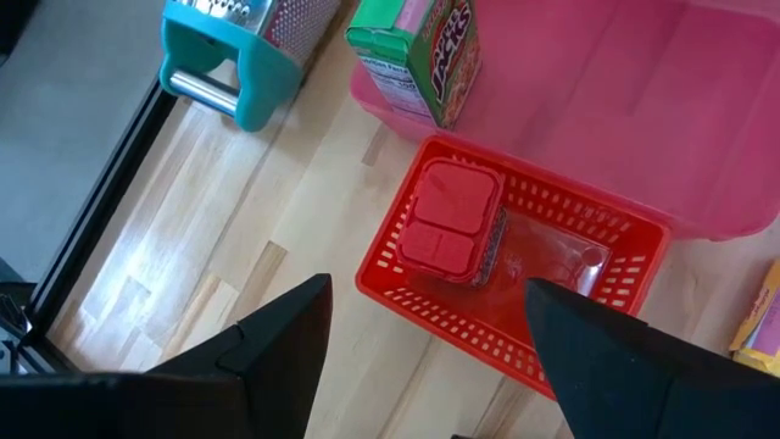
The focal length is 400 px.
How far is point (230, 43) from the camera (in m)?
0.30
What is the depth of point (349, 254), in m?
0.32
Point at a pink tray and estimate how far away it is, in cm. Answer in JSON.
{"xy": [627, 92], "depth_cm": 28.4}
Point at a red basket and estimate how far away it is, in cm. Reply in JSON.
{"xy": [483, 324], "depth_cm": 27.7}
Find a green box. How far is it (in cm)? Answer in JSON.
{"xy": [412, 40], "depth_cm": 20.8}
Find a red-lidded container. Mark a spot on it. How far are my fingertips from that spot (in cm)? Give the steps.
Where the fingertips would meet: at (430, 292), depth ~ 11.0 cm
Red-lidded container: at (451, 232), depth ~ 21.5 cm
Ahead = object depth - fingertip depth = 21.5 - 11.0 = 10.5 cm
Right of the fingertips ~ 2.1 cm
Down from the fingertips ~ -1.4 cm
Straight-line distance = sqrt(ahead**2 + right**2 + down**2) = sqrt(10.5**2 + 2.1**2 + (-1.4)**2) = 10.8 cm
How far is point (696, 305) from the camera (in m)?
0.25
